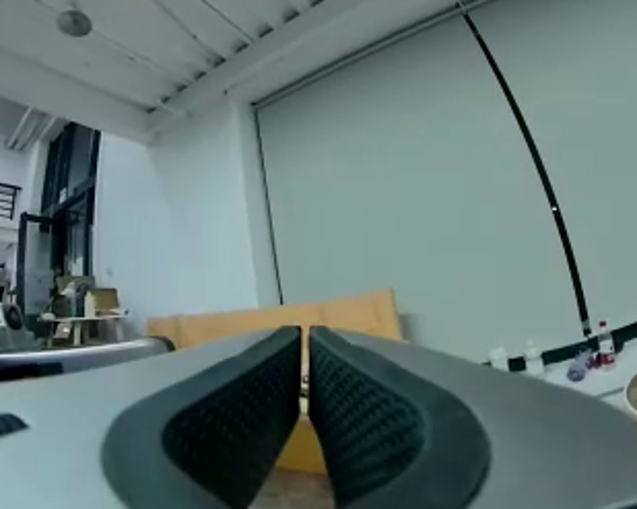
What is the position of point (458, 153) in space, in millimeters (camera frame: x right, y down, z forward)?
(801, -539, 1608)

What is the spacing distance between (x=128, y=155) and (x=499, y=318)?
3564 mm

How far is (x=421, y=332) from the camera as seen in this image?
1.74 metres

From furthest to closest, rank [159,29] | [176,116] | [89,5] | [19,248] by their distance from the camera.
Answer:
[19,248]
[176,116]
[159,29]
[89,5]

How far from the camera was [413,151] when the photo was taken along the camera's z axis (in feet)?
5.67

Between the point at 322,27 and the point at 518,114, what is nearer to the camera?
the point at 518,114

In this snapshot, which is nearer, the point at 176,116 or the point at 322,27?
the point at 322,27

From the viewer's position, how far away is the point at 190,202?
2346 mm

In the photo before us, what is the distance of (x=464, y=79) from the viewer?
1.56 metres

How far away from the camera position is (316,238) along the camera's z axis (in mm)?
2047

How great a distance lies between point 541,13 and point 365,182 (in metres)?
1.56

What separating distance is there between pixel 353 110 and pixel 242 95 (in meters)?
0.96

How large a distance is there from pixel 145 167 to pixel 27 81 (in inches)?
52.30

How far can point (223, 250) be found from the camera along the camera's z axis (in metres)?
2.15

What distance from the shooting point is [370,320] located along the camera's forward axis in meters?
1.64

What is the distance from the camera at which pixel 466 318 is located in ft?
5.32

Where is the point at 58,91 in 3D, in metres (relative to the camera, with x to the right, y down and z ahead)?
(-2.128, -1.197, 1.805)

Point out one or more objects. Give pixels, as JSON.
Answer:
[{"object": "orange pillow", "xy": [302, 446]}]
